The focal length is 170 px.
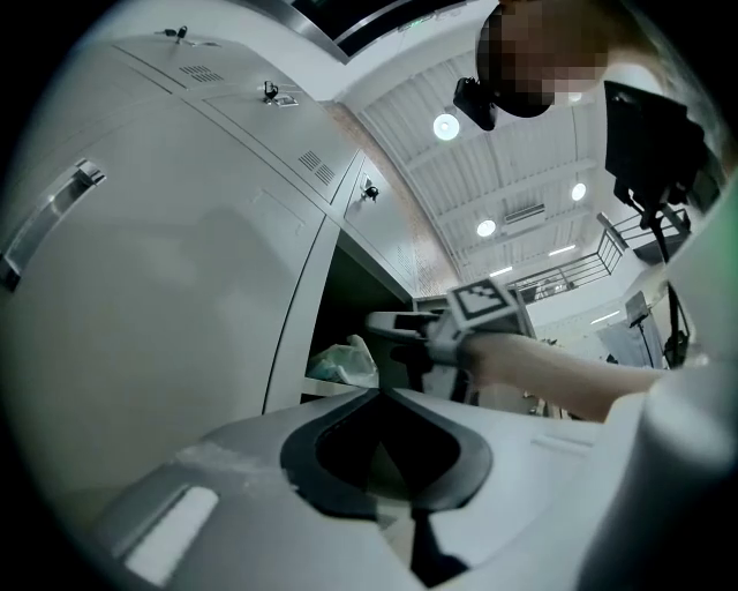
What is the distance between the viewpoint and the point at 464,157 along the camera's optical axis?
9.388ft

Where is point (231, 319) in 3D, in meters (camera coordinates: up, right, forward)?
(-0.015, -0.102, 0.106)

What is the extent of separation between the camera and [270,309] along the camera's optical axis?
0.440 feet

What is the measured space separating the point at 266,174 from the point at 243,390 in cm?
22.4

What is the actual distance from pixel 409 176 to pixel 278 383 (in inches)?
163.42

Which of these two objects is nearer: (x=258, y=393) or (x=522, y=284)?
(x=258, y=393)

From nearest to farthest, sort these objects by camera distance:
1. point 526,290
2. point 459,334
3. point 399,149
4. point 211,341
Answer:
point 211,341
point 459,334
point 399,149
point 526,290

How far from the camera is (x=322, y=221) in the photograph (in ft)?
0.734

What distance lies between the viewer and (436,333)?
18.4 cm

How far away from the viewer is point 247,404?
0.314ft

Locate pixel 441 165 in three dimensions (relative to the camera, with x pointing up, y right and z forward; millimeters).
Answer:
(2860, 1492, 3074)

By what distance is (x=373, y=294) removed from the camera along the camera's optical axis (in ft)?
1.250

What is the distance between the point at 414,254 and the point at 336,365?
1.343ft

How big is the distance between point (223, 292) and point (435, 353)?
20.0 cm

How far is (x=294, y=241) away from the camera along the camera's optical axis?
17.5 cm

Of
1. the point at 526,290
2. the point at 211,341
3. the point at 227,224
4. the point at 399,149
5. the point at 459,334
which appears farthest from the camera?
the point at 526,290

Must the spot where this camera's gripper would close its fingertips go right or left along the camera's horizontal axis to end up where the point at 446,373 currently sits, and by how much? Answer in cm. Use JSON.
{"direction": "right", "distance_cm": 6.9}

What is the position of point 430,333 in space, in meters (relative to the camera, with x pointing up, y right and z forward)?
(-0.041, 0.070, 0.198)

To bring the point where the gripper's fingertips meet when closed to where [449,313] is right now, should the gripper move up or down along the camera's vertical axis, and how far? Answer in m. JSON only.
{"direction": "up", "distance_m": 0.036}

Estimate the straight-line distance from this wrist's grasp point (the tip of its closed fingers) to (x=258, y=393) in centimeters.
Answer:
9.2

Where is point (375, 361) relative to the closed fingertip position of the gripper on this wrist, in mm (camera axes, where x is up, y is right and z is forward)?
(-99, 1, 291)

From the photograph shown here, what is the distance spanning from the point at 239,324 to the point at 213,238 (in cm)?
7.3

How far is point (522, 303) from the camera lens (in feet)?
1.033

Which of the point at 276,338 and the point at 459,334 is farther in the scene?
the point at 459,334

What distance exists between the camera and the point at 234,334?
4.15 inches

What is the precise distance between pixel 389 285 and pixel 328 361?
0.629ft

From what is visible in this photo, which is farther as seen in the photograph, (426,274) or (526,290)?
(526,290)
